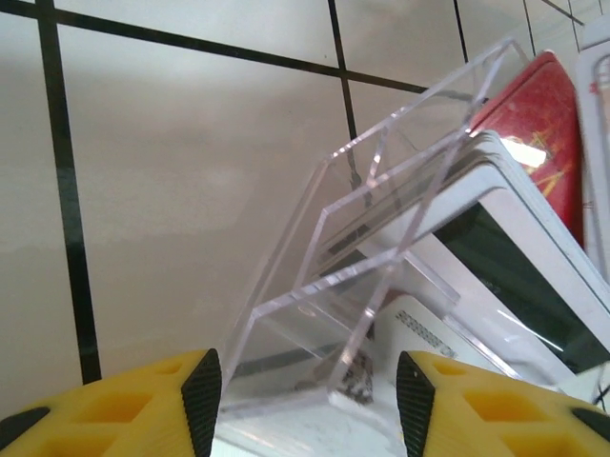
deeper object, the spot at (x=335, y=150) vs the spot at (x=464, y=315) ... the spot at (x=335, y=150)
the spot at (x=518, y=175) camera range ... 8.6 cm
red card pixel ... (x=534, y=114)
